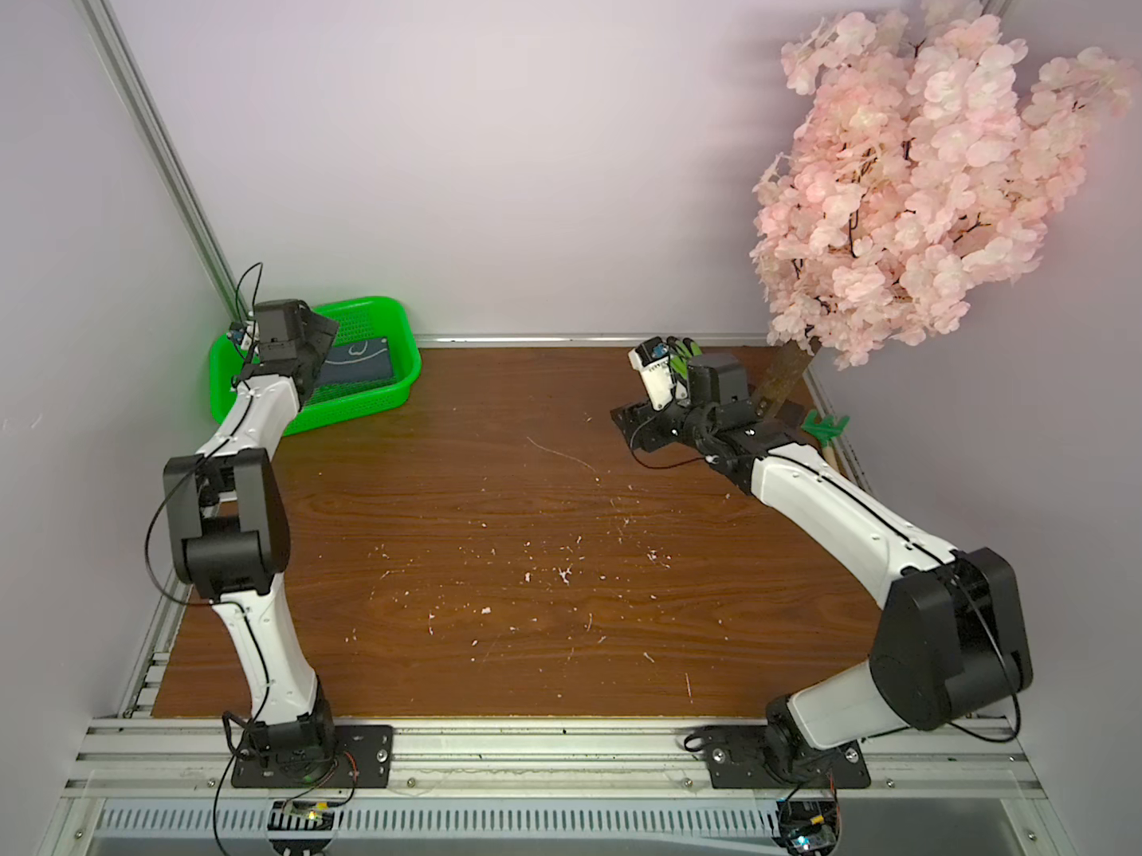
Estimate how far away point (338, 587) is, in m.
0.910
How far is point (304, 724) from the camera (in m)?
0.646
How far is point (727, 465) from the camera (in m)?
0.624
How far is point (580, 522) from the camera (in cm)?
97.2
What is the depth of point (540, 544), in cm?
94.0
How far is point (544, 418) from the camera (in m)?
1.106
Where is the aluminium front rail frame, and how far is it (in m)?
(534, 800), 0.735 m
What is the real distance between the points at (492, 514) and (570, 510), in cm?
13.3
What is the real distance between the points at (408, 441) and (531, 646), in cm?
44.1
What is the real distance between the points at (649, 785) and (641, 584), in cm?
26.2
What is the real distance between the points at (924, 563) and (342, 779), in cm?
69.9
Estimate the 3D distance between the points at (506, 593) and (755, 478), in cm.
44.0
